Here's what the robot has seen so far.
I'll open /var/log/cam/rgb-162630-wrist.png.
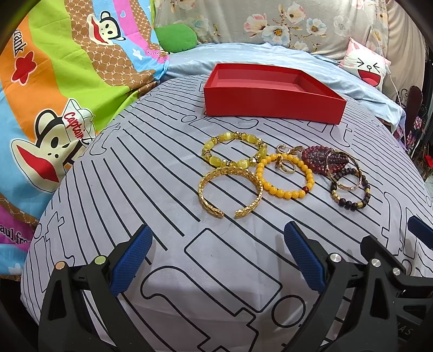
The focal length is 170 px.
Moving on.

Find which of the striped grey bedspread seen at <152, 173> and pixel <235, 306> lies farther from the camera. the striped grey bedspread seen at <152, 173>
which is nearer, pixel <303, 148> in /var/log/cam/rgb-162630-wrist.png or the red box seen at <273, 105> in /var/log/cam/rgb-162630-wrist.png pixel <303, 148> in /var/log/cam/rgb-162630-wrist.png
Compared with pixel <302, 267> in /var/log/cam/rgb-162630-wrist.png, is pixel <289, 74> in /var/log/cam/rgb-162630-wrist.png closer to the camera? no
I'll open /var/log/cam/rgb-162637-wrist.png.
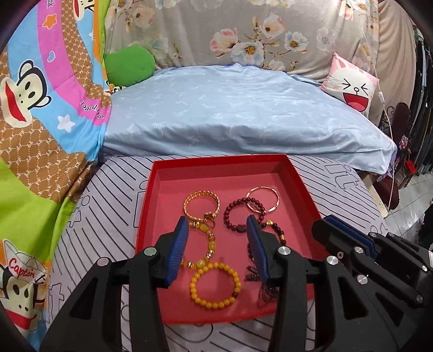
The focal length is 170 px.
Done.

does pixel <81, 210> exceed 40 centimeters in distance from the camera no
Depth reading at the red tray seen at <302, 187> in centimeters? about 23.9 centimeters
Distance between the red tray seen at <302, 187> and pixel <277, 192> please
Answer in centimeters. about 5.5 centimeters
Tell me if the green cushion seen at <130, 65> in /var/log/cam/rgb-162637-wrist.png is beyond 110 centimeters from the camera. no
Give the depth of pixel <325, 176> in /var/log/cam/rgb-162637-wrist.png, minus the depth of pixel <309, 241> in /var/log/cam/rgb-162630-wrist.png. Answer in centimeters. 23.4 centimeters
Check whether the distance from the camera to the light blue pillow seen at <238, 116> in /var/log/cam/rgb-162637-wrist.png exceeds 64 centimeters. no
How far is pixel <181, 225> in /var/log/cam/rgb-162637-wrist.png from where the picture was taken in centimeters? about 10.8 centimeters
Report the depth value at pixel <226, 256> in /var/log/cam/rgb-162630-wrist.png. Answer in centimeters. about 11.5 centimeters
